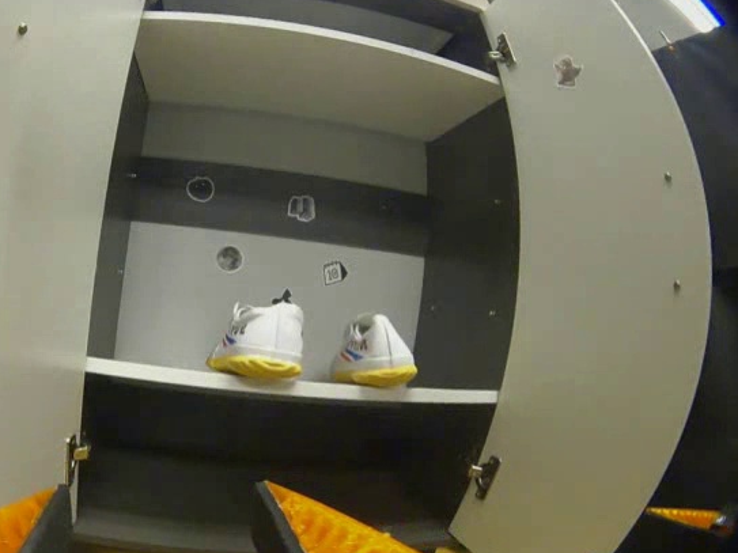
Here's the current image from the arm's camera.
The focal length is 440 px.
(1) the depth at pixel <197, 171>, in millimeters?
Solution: It's 681 mm away.
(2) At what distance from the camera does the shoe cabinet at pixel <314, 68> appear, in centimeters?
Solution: The shoe cabinet at pixel <314, 68> sits about 57.9 cm away.
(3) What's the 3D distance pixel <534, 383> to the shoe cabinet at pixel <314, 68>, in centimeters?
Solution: About 54.5 cm.
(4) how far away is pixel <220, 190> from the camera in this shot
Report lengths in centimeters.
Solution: That's 69.6 cm.
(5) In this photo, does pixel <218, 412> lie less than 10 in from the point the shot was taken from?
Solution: no
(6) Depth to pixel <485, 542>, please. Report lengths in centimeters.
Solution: It's 41.8 cm away.
